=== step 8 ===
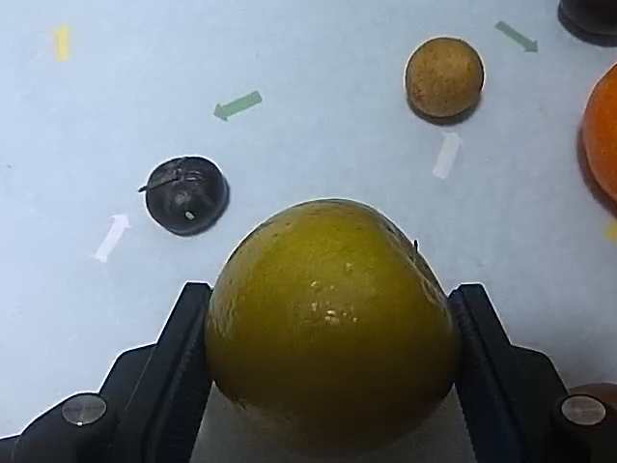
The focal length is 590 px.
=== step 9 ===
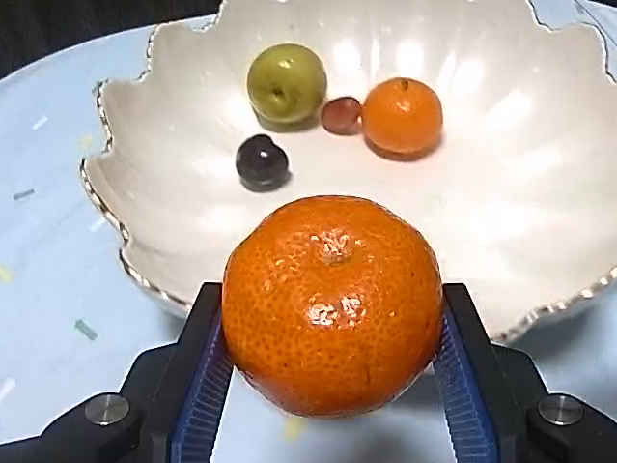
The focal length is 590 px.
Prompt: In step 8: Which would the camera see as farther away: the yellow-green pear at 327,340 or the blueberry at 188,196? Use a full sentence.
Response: Of the yellow-green pear at 327,340 and the blueberry at 188,196, the one sitting further away is the blueberry.

